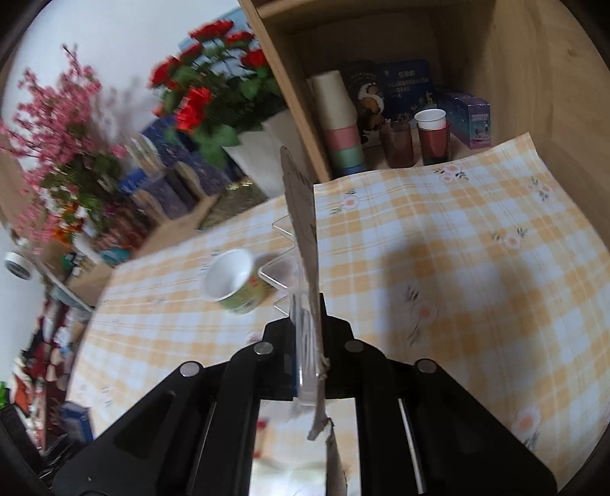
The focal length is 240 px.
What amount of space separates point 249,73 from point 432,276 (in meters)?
0.439

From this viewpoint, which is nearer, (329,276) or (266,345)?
(266,345)

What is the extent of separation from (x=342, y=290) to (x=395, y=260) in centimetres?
7.6

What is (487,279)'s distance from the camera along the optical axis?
208 millimetres

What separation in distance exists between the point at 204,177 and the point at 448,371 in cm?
76.0

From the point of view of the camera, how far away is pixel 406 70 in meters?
0.452

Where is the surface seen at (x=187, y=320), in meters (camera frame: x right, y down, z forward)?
(-0.195, 0.124, 0.338)

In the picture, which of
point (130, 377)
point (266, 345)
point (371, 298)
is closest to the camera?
point (266, 345)

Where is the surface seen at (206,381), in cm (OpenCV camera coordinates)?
(-3.3, 4.6, 6.4)

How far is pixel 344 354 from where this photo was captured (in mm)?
79

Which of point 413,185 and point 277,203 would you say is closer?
point 413,185

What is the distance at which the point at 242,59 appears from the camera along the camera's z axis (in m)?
0.311

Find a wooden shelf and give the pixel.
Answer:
(394, 41)

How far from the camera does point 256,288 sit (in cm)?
30.1

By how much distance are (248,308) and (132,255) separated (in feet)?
2.239

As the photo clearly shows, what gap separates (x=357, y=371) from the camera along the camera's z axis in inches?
2.82

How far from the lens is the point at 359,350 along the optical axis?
0.079m

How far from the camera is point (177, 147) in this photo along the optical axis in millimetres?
586
